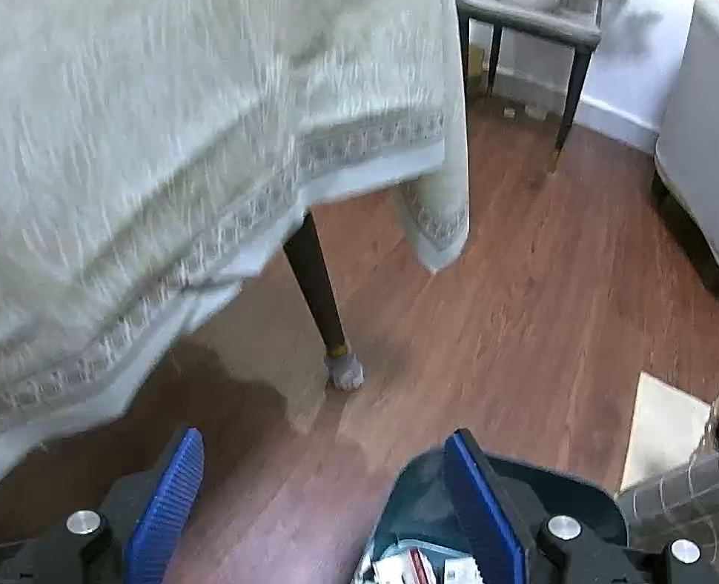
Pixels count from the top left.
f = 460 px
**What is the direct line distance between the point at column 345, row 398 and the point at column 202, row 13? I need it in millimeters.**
622 mm

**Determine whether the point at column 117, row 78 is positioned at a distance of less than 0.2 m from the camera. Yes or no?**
yes

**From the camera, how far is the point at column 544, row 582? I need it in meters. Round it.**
0.06 m

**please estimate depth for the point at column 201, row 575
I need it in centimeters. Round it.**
50 cm

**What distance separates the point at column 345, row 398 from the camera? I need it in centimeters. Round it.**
71 cm

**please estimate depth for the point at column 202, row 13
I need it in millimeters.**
157 mm

